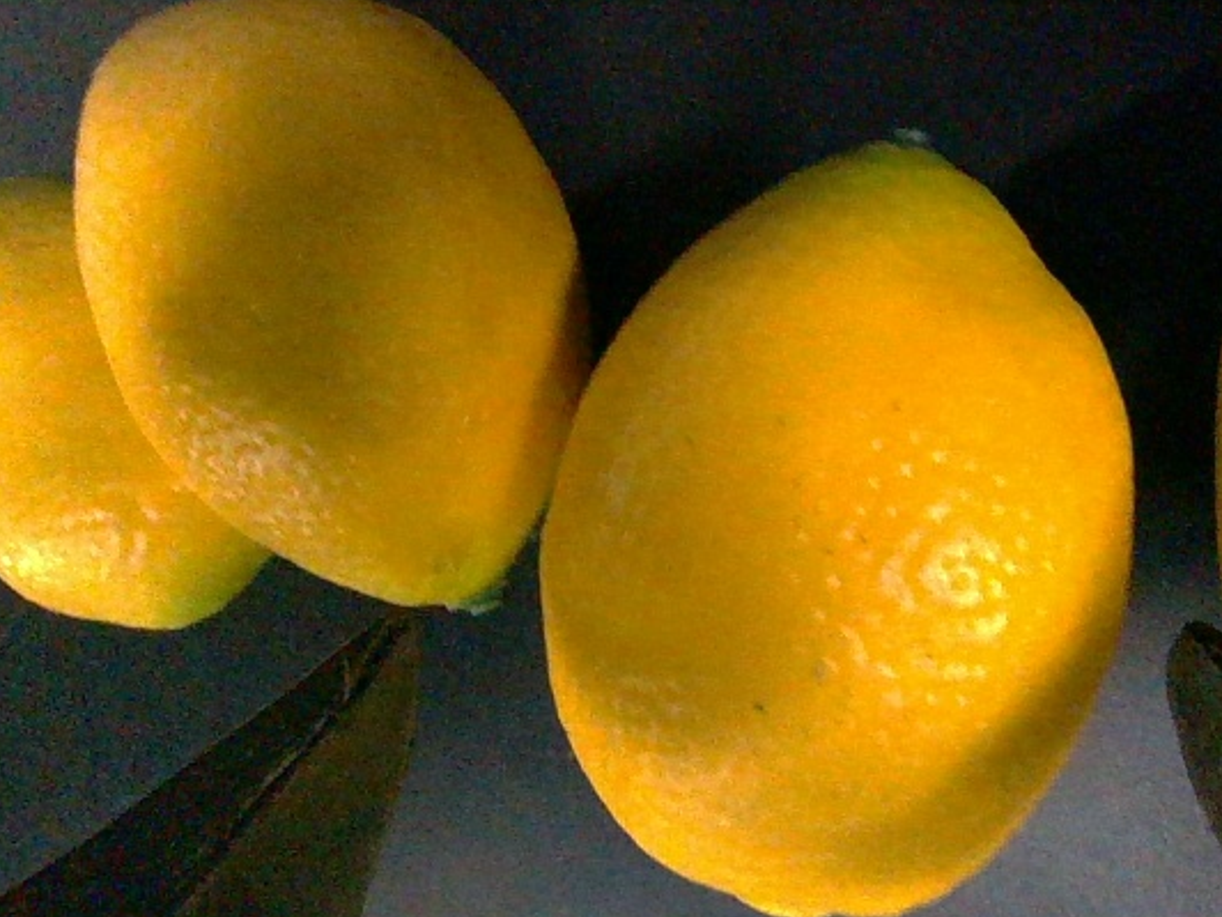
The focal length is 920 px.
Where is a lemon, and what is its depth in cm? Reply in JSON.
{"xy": [837, 527], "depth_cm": 8.0}
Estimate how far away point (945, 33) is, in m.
0.12
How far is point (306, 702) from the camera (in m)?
0.08
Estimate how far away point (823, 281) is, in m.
0.08
